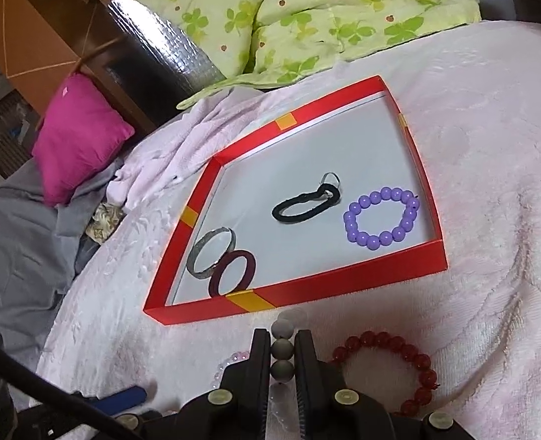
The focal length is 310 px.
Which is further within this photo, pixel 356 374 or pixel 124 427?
pixel 356 374

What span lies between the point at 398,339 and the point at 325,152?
222mm

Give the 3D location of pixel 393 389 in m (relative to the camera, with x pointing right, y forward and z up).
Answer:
(0.065, 0.132, -0.087)

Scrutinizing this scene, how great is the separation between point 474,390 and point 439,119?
0.251m

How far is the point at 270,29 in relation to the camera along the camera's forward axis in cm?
74.9

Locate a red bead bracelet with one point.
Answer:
[392, 355]

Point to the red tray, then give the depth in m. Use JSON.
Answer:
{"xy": [348, 284], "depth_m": 0.185}

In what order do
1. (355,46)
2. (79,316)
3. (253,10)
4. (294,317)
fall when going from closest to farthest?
(294,317), (79,316), (355,46), (253,10)

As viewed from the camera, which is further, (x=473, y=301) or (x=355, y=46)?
(x=355, y=46)

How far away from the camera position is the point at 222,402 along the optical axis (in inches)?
2.78

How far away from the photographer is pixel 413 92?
1.063ft

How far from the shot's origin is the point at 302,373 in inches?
3.33

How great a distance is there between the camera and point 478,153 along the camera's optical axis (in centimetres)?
20.9

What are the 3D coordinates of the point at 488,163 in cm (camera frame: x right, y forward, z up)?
(17.2, 19.7, 5.1)

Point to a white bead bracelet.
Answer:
(282,347)

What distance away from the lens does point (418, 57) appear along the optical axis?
40.2 centimetres

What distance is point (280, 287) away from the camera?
197 mm

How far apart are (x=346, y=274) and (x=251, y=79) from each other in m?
0.649

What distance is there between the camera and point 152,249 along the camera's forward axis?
0.426 metres

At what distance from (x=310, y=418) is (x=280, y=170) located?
0.303 meters
